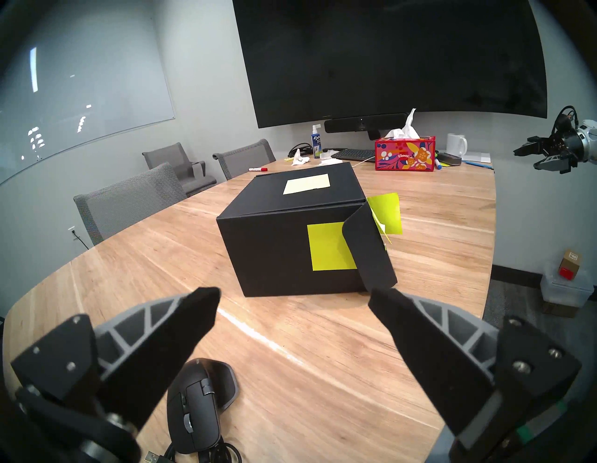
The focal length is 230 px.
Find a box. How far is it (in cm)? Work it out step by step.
Location: (309, 240)
Endpoints: (225, 246), (375, 224)
Size in pixels = √((375 - 225)² + (246 - 224)²) = 152 px
Physical size ≈ 21.7 cm
Depth = focal length · physical size / size in pixels = 230 · 21.7 / 152 = 32.8 cm
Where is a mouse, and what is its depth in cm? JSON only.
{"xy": [191, 409], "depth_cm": 19.4}
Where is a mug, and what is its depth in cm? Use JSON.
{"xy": [457, 145], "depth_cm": 93.7}
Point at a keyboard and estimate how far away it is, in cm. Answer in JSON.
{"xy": [351, 155], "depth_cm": 119.4}
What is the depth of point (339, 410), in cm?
21.5
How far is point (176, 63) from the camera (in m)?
2.01
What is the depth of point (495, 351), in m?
0.05
